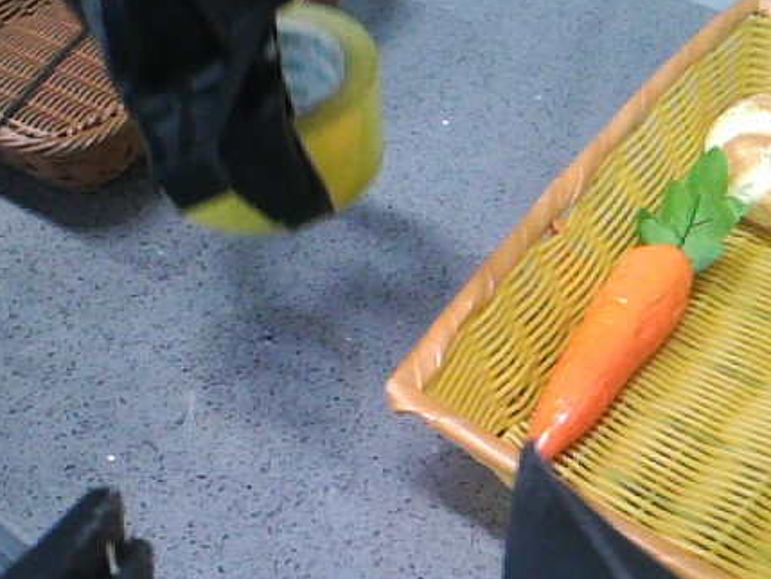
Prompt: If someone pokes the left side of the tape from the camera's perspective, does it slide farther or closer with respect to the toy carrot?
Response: closer

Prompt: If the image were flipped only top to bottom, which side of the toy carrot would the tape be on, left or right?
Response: left

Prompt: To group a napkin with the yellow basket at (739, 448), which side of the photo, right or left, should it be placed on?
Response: right

